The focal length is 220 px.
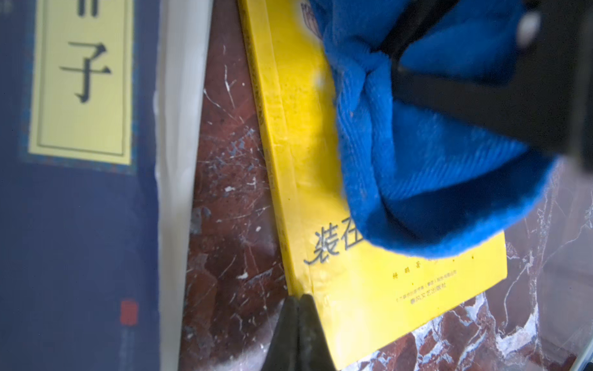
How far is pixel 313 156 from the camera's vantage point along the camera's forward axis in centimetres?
10.2

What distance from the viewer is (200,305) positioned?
96 millimetres

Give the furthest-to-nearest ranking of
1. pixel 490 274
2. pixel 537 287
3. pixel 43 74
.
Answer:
1. pixel 537 287
2. pixel 490 274
3. pixel 43 74

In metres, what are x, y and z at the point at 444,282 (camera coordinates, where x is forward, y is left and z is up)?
(0.129, -0.088, -0.054)

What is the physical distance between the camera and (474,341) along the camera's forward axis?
6.44 inches

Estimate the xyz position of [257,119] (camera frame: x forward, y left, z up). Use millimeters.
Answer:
(103, 18, 29)

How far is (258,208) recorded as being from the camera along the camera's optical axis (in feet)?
0.343

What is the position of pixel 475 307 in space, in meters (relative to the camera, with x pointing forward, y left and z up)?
(0.164, -0.137, -0.087)

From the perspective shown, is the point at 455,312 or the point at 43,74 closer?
the point at 43,74

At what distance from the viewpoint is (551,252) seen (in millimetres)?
204

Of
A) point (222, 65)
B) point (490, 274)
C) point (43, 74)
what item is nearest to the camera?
point (43, 74)

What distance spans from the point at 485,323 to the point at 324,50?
220mm

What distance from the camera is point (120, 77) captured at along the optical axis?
0.240ft

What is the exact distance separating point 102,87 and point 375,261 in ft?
0.428

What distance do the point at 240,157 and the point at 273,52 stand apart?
46 millimetres

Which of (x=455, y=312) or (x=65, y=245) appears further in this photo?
(x=455, y=312)

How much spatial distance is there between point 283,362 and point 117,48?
0.349 ft

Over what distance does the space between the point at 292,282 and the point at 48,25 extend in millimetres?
121

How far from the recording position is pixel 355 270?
10.9cm

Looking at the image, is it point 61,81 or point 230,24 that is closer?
point 61,81

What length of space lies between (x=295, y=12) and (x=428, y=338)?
19.8 cm

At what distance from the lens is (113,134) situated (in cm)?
7.3

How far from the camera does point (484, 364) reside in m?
0.167
